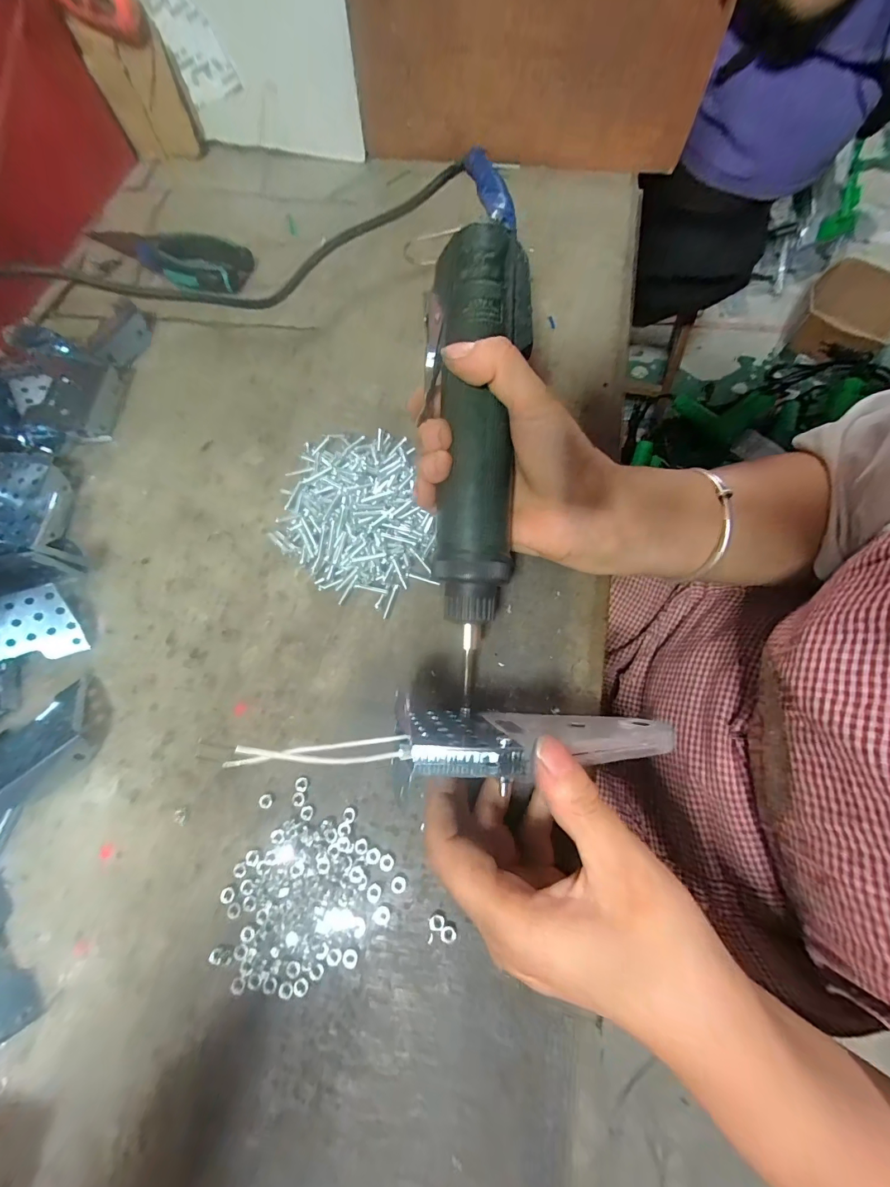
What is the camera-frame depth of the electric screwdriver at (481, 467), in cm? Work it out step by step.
Edges: (470, 151), (467, 712)
Real size across the line of sight ~ 29.7 cm
Size in pixels = sqrt((470 - 467)**2 + (712 - 151)**2) = 561 px
Focal length ~ 420 px
Distance = focal length * real size / size in pixels = 420 * 29.7 / 561 = 22.2 cm
